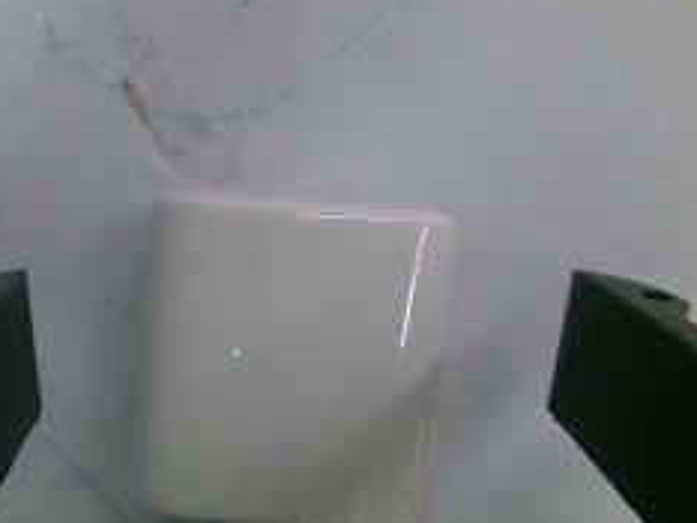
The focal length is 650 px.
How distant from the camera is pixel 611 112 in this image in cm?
13.2

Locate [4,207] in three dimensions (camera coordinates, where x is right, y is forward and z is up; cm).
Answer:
(-6.6, 11.5, 1.1)

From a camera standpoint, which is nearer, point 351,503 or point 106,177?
point 351,503

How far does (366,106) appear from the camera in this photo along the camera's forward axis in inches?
4.94

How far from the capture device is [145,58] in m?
0.120

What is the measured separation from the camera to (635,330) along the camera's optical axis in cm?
8.9

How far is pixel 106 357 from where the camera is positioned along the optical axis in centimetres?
11.6

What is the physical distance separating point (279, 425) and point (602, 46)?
93mm

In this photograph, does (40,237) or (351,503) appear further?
(40,237)

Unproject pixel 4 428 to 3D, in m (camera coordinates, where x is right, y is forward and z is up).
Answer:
(-0.047, 0.082, -0.023)

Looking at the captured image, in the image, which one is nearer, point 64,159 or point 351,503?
point 351,503

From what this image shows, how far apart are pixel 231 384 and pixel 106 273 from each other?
4.0 centimetres

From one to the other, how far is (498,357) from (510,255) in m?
0.019

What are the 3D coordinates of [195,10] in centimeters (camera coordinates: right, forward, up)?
(-2.9, 12.2, 4.8)

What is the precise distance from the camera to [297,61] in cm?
12.4

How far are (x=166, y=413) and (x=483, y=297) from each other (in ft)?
0.209

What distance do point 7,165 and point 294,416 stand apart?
74 millimetres

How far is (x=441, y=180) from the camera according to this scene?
12.7 cm

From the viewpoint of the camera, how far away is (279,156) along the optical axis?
0.123 m

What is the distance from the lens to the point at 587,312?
0.098 meters

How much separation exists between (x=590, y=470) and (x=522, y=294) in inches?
1.39
